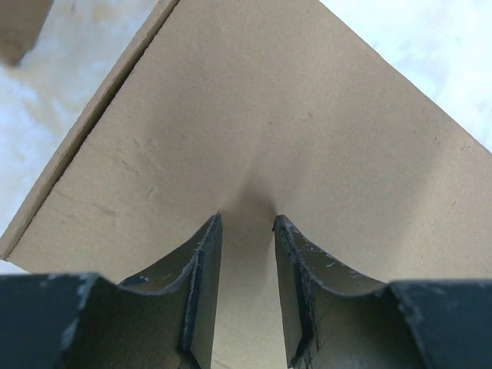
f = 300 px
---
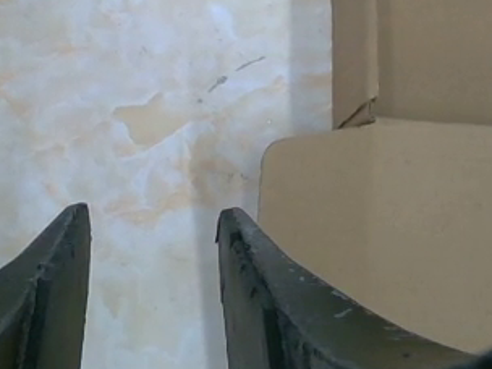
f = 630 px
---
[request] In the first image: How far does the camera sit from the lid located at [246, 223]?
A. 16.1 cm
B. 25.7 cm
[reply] A
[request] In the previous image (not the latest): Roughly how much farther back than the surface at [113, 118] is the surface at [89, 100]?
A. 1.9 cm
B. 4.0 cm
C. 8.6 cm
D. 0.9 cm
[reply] B
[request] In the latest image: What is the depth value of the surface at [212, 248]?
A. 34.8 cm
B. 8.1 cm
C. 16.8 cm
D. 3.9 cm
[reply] A
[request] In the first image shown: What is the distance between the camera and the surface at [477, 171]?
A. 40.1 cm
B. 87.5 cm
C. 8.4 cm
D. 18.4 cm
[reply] D
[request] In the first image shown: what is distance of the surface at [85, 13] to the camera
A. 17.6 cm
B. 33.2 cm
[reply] A
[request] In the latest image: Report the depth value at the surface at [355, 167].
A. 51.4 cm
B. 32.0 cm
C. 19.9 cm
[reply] B
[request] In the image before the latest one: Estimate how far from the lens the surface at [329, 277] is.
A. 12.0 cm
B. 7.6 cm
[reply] B
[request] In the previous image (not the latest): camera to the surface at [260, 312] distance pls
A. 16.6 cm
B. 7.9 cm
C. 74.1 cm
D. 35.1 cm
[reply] A
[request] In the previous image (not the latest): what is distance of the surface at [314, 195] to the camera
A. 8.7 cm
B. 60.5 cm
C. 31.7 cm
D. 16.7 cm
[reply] D
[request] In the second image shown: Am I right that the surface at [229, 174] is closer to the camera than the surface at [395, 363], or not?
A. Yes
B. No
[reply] B
